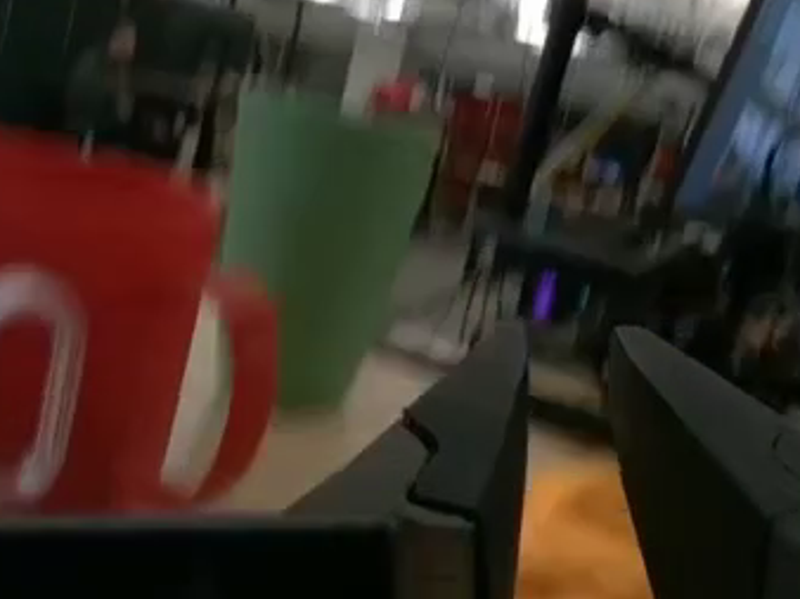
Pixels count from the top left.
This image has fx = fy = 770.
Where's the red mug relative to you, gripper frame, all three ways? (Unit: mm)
110mm to the left, 1mm up, 60mm forward
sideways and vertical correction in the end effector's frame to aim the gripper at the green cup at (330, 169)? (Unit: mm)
74mm to the left, 23mm down
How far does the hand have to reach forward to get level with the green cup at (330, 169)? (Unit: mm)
around 178mm
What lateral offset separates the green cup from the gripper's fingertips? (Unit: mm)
74mm to the left
